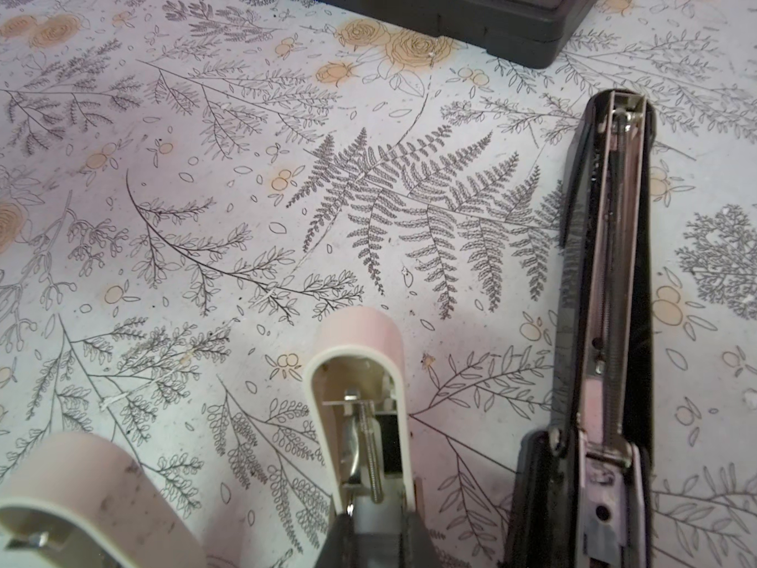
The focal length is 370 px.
my fingertips and the small white stapler seen at x=358, y=425, less than 40mm apart?
A. Yes
B. No
A.

